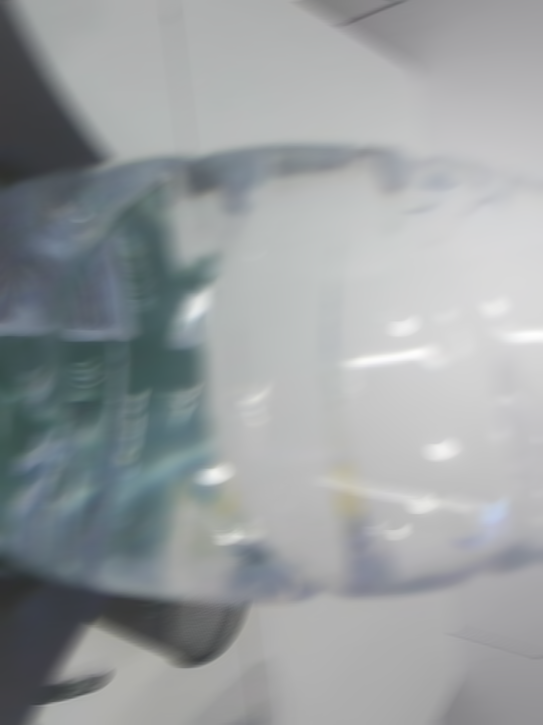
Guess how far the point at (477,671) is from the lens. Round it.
It's about 44 inches away.
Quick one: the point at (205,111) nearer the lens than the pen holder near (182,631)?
No
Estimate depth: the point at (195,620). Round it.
Estimated at 18 inches.
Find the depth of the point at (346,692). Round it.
It's roughly 31 inches from the lens.
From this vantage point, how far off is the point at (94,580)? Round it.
3 inches, roughly.
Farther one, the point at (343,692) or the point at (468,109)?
The point at (468,109) is farther.
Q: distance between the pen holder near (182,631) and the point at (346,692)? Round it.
About 18 inches apart.
